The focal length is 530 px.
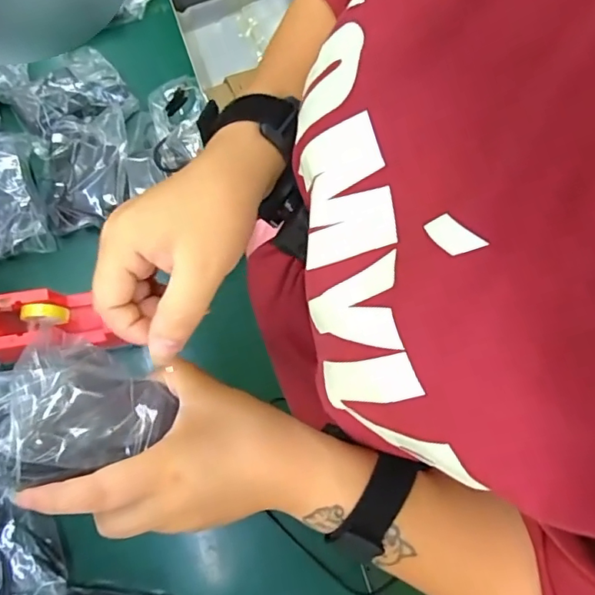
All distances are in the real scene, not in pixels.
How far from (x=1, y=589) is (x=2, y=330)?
0.688 ft

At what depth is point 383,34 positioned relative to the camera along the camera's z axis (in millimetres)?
210

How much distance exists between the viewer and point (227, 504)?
27.6cm

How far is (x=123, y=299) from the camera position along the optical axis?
248mm

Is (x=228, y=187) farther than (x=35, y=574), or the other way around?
(x=35, y=574)

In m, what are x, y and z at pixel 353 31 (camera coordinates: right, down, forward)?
(0.023, -0.113, 0.224)

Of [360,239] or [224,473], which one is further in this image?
[224,473]

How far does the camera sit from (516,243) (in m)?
0.177

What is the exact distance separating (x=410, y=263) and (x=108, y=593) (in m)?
0.430

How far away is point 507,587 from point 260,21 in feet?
3.511

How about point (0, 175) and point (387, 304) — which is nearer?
point (387, 304)

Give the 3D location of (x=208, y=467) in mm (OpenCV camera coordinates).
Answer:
(-45, 85, 266)

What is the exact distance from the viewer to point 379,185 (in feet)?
0.717

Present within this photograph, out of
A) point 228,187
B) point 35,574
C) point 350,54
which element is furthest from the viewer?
point 35,574

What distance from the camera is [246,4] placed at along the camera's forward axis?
103.8cm

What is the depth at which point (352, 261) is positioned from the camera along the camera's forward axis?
0.230 m

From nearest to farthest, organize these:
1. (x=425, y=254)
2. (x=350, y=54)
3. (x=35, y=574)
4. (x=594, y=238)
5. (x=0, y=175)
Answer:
(x=594, y=238)
(x=425, y=254)
(x=350, y=54)
(x=35, y=574)
(x=0, y=175)

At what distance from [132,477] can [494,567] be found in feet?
0.622

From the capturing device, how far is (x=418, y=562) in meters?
0.285

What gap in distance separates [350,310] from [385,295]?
0.062 ft

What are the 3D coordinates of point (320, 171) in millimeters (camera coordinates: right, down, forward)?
(10, -56, 234)

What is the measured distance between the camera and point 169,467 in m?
0.261

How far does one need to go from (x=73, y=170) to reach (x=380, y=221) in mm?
391
